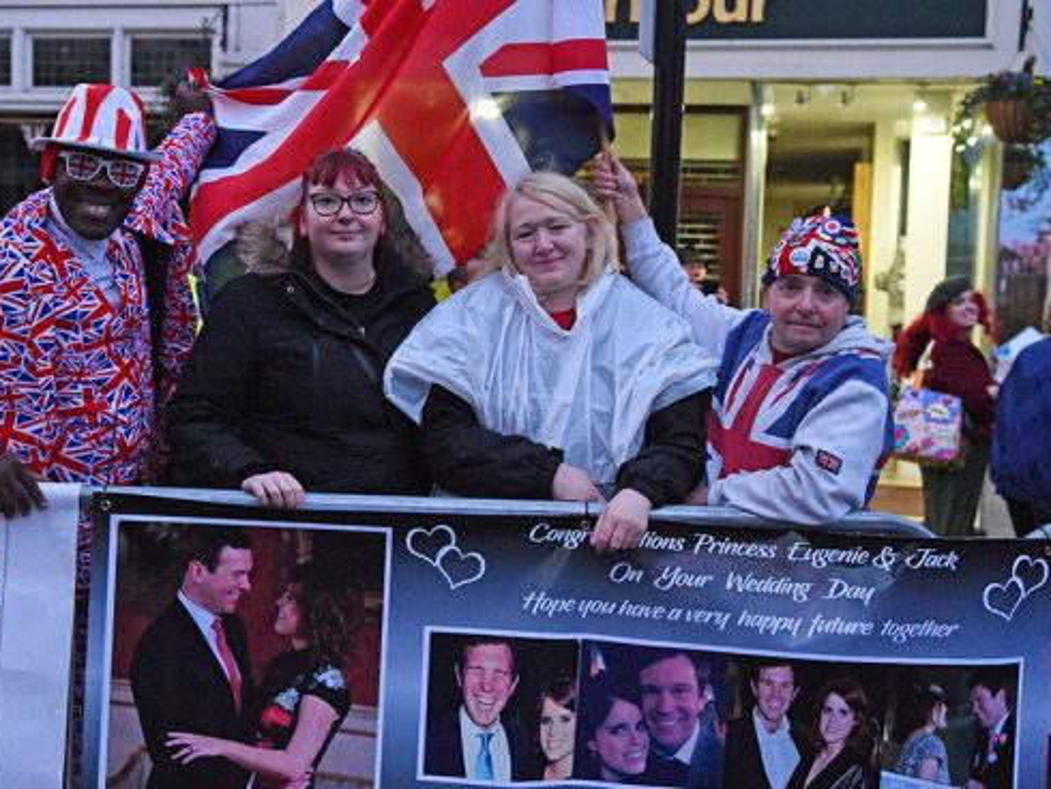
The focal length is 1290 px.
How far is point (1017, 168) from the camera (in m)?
10.305
